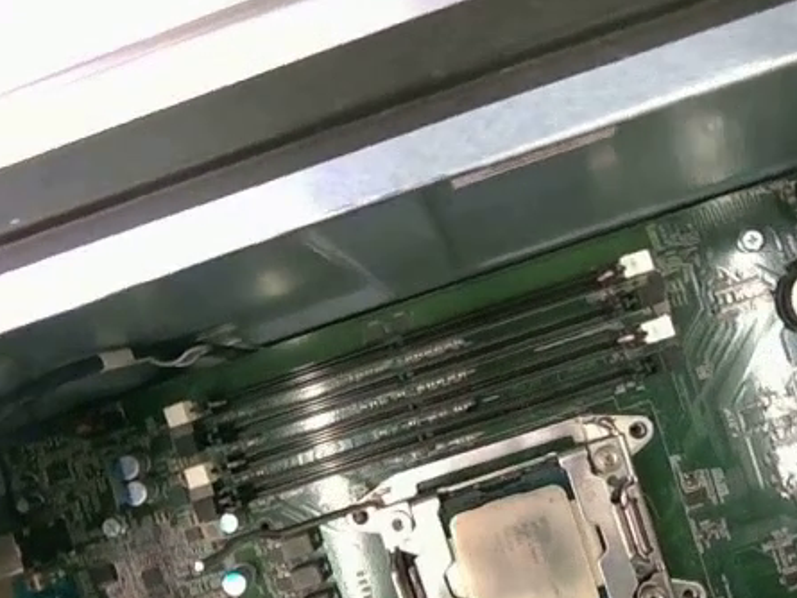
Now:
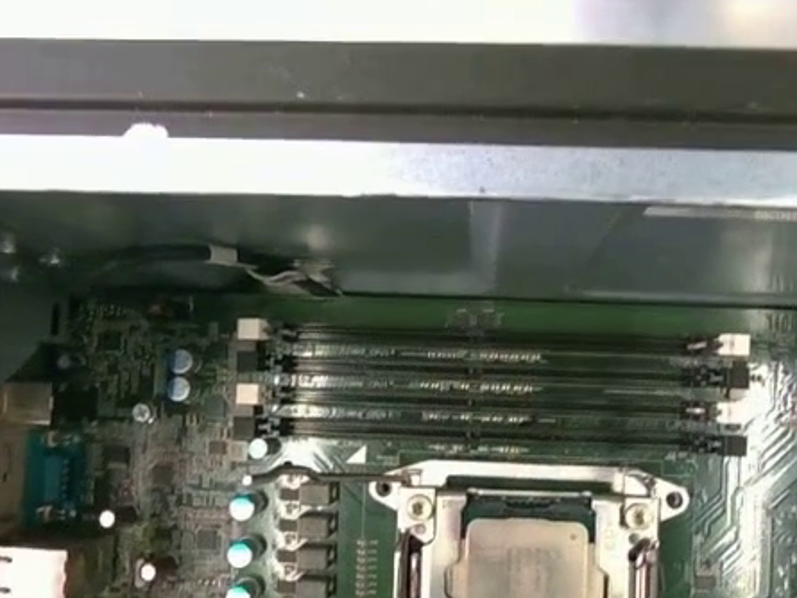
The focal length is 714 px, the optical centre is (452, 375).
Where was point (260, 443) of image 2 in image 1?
[228, 517]
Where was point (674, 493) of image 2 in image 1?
[635, 423]
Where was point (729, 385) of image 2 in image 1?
[649, 303]
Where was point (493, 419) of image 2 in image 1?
[439, 415]
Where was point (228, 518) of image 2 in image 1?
[227, 596]
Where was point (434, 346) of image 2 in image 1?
[359, 366]
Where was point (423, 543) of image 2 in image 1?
[415, 555]
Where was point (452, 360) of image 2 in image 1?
[380, 374]
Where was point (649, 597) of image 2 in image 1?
[645, 530]
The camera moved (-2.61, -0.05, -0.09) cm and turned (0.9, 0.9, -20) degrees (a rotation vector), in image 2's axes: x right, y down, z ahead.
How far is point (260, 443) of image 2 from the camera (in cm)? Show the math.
Same point in image 1: (228, 517)
Lens distortion: small
Corrected for the turn = (228, 517) rotated by (-0.9, -0.9, 20) degrees = (178, 441)
Disparity in x = 178 - 260 = -82 px
Pixels from centre = 178 - 452 = -274 px
Depth = (focal length * move right - pixels from centre * move ahead) / disparity = (714 * (-2.61) - (-274) * (-0.09)) / (-82) = (-1863.54 - 24.66) / (-82) = -1888.2 / (-82) = 23.0 cm
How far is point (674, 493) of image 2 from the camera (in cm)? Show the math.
Same point in image 1: (635, 423)
Lens distortion: small
Corrected for the turn = (635, 423) rotated by (-0.9, -0.9, 20) degrees = (594, 492)
Disparity in x = 594 - 674 = -80 px
Pixels from centre = 594 - 452 = 142 px
Depth = (focal length * move right - pixels from centre * move ahead) / disparity = (714 * (-2.61) - 142 * (-0.09)) / (-80) = (-1863.54 - (-12.78)) / (-80) = -1850.76 / (-80) = 23.1 cm
